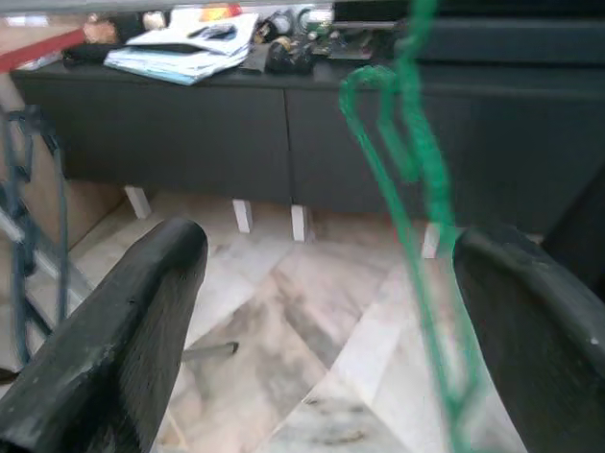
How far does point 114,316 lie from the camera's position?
0.202 ft

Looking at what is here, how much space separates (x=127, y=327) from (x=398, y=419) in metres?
0.865

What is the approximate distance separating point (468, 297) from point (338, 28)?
101.4 cm

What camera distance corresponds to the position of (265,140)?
0.909m

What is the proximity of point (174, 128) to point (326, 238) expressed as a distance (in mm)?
565

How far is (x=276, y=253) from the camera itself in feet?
3.942

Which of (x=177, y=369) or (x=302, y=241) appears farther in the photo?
(x=302, y=241)

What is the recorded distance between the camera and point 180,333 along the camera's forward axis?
0.277 feet

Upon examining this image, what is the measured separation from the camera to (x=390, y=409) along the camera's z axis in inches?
32.20

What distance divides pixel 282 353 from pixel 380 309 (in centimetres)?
28.1

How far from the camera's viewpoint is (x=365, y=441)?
773 mm

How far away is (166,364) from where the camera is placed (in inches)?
2.96

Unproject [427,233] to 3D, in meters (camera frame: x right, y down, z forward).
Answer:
(0.352, 0.021, 1.083)

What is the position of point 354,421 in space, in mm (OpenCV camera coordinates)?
(110, 411, 805)

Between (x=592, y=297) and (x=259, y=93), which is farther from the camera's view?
(x=259, y=93)

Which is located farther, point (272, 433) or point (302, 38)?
point (302, 38)

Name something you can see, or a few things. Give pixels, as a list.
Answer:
- green hanger (417,160)

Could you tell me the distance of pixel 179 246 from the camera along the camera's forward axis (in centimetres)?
8.7
